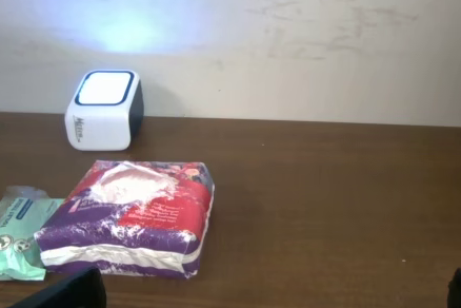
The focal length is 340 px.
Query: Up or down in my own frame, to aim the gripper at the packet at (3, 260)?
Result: Down.
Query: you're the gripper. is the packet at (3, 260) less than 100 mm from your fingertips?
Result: No.
